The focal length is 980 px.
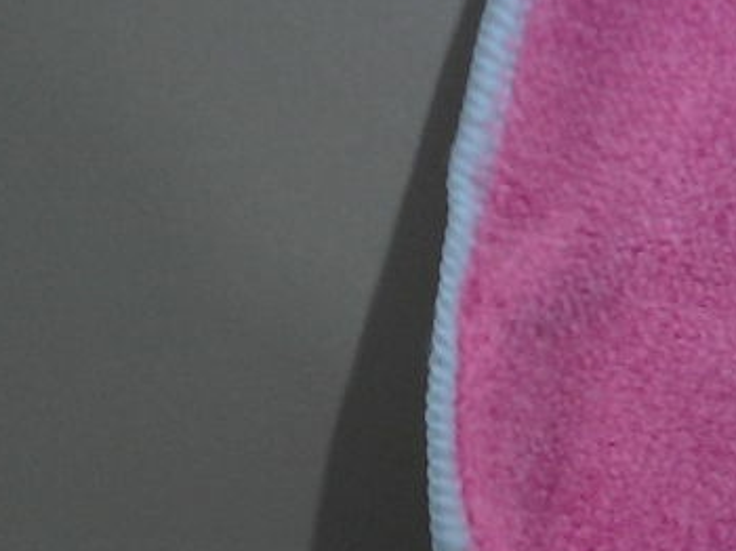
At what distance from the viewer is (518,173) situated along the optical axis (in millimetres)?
158

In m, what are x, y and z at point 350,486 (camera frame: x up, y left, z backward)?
(-0.034, 0.003, -0.158)

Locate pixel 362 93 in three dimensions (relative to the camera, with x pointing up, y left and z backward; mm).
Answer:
(28, 1, -155)

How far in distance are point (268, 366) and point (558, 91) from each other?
0.212 ft

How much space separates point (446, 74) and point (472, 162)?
0.015 meters

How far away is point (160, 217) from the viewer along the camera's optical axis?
6.03 inches

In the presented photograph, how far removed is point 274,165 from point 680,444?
83mm

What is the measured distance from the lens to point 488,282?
0.157 m

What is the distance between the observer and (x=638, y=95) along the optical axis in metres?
0.159

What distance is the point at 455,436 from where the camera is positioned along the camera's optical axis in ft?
0.507

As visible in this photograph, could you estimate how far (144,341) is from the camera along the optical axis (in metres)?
0.154

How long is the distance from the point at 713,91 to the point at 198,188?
86 mm

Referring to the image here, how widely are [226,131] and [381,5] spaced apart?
0.031 meters

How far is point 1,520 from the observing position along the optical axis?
0.153 metres

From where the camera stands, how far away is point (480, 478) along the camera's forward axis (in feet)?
0.521

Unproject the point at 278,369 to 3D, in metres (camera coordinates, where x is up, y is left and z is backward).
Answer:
(-0.015, 0.014, -0.156)

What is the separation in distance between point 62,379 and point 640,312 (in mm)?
93

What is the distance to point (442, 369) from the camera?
0.153 metres
